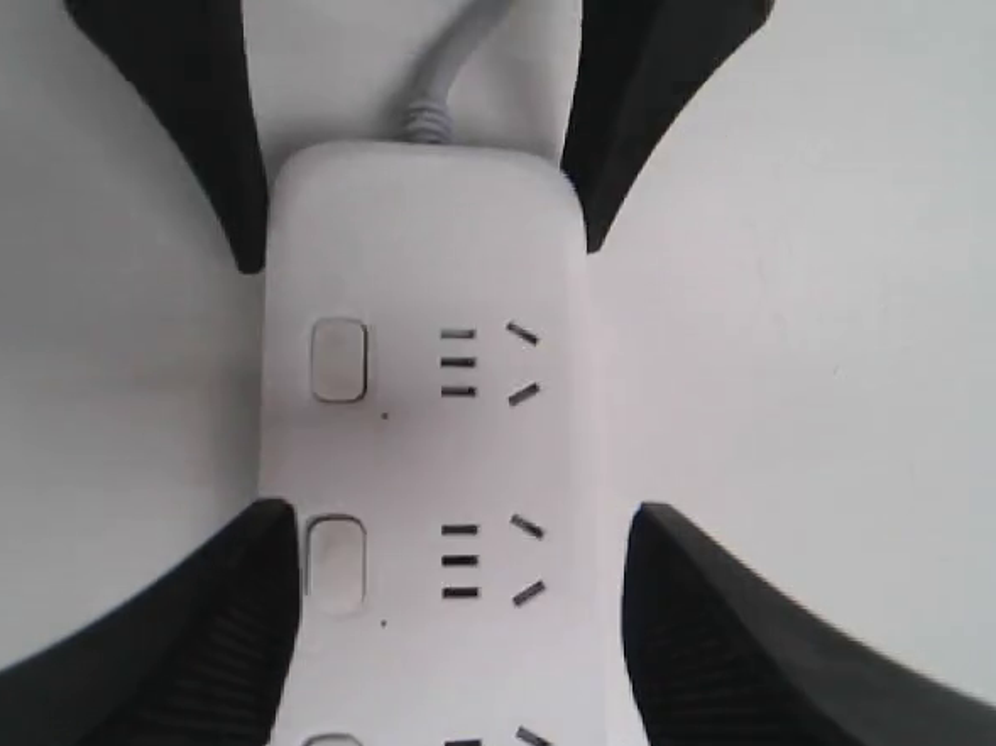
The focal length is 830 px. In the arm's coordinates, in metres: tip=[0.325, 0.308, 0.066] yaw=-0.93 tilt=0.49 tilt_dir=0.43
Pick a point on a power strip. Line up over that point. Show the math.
Power strip: at (423, 452)
Spot straight below the gripper: (429, 568)
Offset right in the picture ≈ -0.002 m
Offset up in the picture ≈ 0.023 m
Picture right, in the arm's axes = (cos(yaw), sin(yaw)) = (cos(-0.93), sin(-0.93)) = (0.598, -0.802)
Picture up, in the arm's axes = (-sin(yaw), cos(yaw)) = (0.802, 0.598)
Move = offset right × picture right + offset up × picture up = -0.002 × (0.598, -0.802) + 0.023 × (0.802, 0.598) = (0.017, 0.015) m
Goal = tip + move = (0.325, 0.308) + (0.017, 0.015) = (0.342, 0.323) m
Length of the move = √(0.017² + 0.015²) = 0.023 m
Lined up to begin with (within 0.02 m)? 0.023 ≥ 0.02, so no
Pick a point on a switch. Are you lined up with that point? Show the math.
Switch: at (340, 339)
Spot straight below the gripper: (429, 568)
Offset right in the picture ≈ -0.020 m
Offset up in the picture ≈ 0.046 m
Picture right, in the arm's axes = (cos(yaw), sin(yaw)) = (cos(-0.93), sin(-0.93)) = (0.598, -0.802)
Picture up, in the arm's axes = (-sin(yaw), cos(yaw)) = (0.802, 0.598)
Move = offset right × picture right + offset up × picture up = -0.020 × (0.598, -0.802) + 0.046 × (0.802, 0.598) = (0.025, 0.044) m
Goal = tip + move = (0.325, 0.308) + (0.025, 0.044) = (0.350, 0.352) m
Length of the move = √(0.025² + 0.044²) = 0.051 m
Lined up (within 0.02 m)? 0.051 ≥ 0.02, so no
